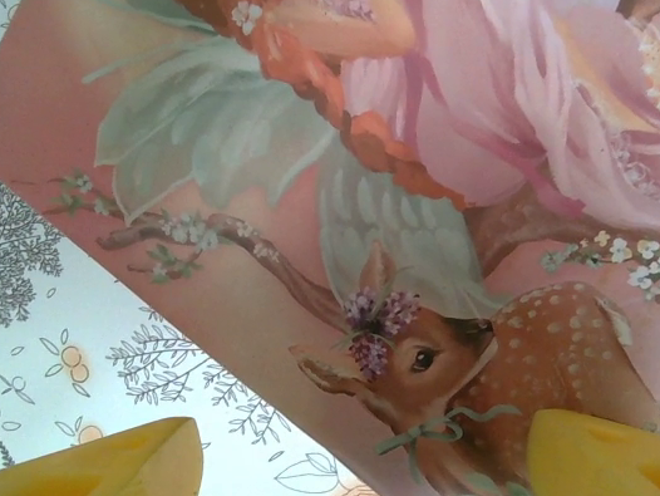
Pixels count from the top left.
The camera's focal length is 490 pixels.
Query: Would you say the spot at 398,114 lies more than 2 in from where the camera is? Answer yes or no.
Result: yes
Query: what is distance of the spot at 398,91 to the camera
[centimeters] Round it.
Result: 9 cm
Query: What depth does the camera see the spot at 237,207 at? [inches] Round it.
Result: 4 in
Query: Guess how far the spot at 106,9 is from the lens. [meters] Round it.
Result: 0.10 m
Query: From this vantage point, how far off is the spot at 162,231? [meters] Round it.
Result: 0.10 m
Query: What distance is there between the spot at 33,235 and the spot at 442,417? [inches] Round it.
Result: 8 in
